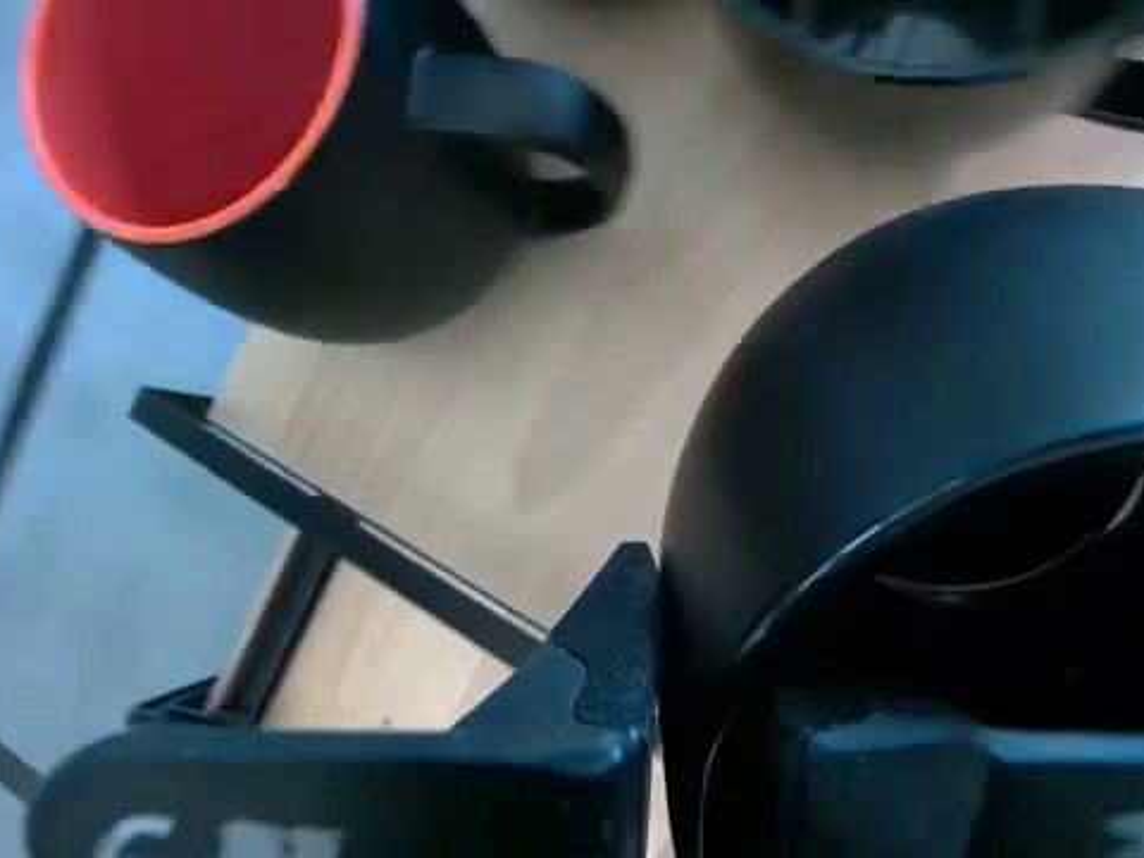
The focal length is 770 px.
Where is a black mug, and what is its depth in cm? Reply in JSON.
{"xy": [342, 132], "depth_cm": 15.7}
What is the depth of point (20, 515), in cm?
128.8
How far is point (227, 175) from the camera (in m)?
0.215
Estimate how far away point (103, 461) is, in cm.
124.9
